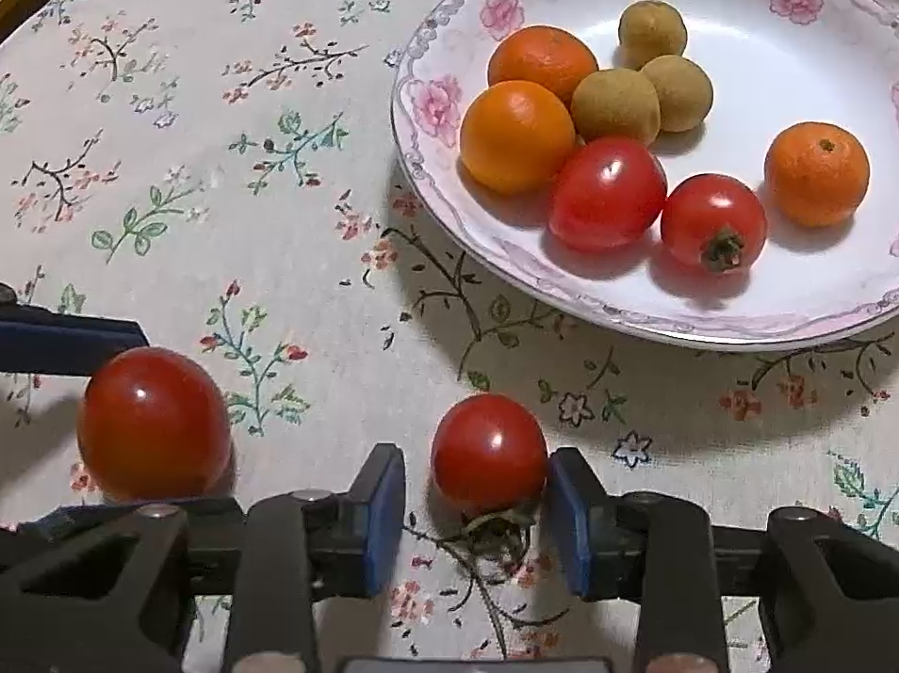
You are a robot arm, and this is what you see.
1. So which is further, the flower-rimmed white plate at column 789, row 44 or the big red tomato at column 611, row 188? Tell me briefly.
Looks like the flower-rimmed white plate.
2. Width across the big red tomato at column 611, row 188, please. Tell me briefly.
Best guess: 2.8 cm.
